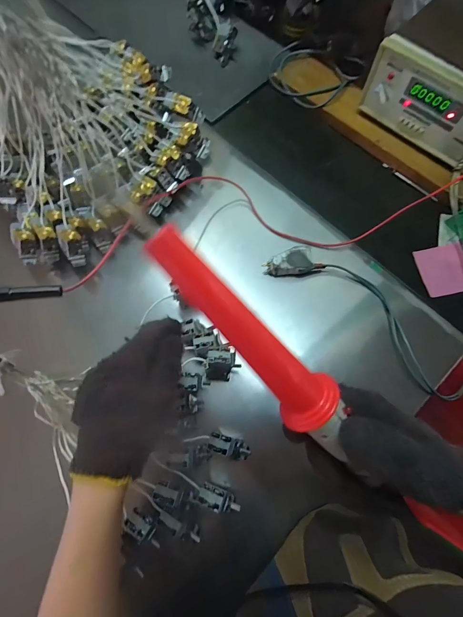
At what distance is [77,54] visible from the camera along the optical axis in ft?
1.691

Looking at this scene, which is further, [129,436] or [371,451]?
[129,436]

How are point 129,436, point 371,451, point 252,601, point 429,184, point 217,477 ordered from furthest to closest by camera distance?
point 429,184 > point 217,477 > point 252,601 > point 129,436 > point 371,451

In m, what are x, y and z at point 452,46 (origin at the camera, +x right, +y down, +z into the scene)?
(0.355, -0.421, 0.474)

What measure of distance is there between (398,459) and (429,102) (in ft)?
1.827

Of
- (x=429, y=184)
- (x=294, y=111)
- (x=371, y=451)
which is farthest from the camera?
(x=294, y=111)

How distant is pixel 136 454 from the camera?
0.826ft

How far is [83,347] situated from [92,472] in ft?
1.232

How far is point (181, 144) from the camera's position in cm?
49.8

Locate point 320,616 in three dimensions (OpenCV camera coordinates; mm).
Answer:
(73, 253, 242)

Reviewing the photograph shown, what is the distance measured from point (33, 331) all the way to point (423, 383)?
2.108 ft

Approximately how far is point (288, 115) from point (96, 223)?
43.4 centimetres

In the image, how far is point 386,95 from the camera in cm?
51.2

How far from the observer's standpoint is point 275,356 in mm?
186

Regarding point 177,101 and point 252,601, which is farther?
point 177,101

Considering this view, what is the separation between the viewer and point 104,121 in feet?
1.716

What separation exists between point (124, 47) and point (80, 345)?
1.910 ft

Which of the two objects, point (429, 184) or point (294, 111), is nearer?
point (429, 184)

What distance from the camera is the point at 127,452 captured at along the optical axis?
0.248 metres

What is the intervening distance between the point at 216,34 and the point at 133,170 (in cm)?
40.3

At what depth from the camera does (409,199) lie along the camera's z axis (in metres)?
0.556

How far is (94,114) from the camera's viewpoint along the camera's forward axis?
1.700 feet

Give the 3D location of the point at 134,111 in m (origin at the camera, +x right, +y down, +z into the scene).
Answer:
(-0.175, -0.355, 0.530)
